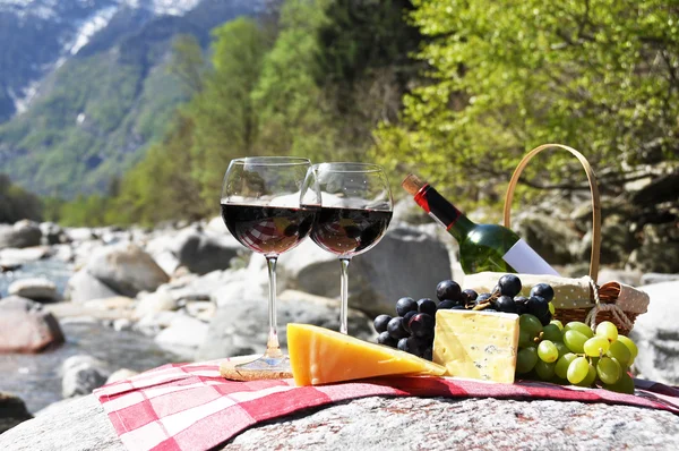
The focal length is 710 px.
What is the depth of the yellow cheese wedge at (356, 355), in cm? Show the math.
Opposite edges: (291, 367), (445, 368)
Physical size ≈ 34.2 cm
Size in the image = √((445 − 291)² + (368 − 367)²) = 154 px
Depth = focal length × physical size ÷ size in the image = 710 × 34.2 ÷ 154 = 157.7 cm
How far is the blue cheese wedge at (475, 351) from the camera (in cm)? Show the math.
Opposite edges: (433, 347), (518, 347)
Physical size ≈ 19.3 cm
Size in the image = 518 − 433 = 85 px
Depth = focal length × physical size ÷ size in the image = 710 × 19.3 ÷ 85 = 161.2 cm
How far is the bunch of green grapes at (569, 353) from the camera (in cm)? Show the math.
Opposite edges: (518, 344), (637, 355)
Physical size ≈ 27.8 cm
Size in the image = √((637 − 518)² + (355 − 344)²) = 120 px
Depth = focal length × physical size ÷ size in the image = 710 × 27.8 ÷ 120 = 164.5 cm
